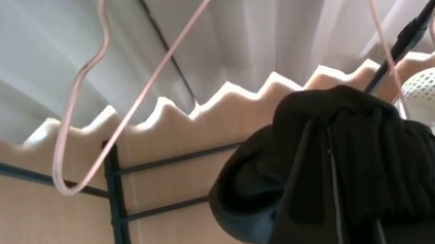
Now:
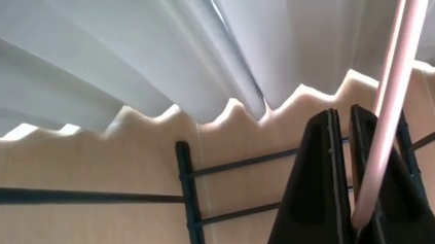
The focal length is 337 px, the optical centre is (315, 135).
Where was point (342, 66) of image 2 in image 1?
[265, 67]
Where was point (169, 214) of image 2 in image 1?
[91, 213]
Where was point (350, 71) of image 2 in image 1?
[272, 73]
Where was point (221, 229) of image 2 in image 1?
[147, 224]
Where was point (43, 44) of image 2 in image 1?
out of view
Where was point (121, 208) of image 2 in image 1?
[40, 208]
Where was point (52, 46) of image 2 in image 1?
out of view
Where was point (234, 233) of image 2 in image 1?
[161, 227]
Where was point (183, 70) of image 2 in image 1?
[110, 64]
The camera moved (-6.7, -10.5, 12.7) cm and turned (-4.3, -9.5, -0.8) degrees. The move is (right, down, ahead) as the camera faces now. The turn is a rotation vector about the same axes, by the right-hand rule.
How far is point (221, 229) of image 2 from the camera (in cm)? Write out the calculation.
In image 1: (147, 224)
Lens distortion: small
With the camera's turn undone = (147, 224) rotated by (4.3, 9.5, 0.8) degrees = (213, 191)
Disparity in y = 191 - 229 = -38 px
Pixels from centre = 191 - 135 = 56 px
Depth = (focal length * move down - pixels from centre * move ahead) / disparity = (337 * (-10.5) - 56 * 12.7) / (-38) = (-3538.5 - 711.2) / (-38) = -4249.7 / (-38) = 111.8 cm
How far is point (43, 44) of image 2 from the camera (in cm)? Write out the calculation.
In image 1: out of view, so can't triangulate
Depth by eye ≈ 59.7 cm
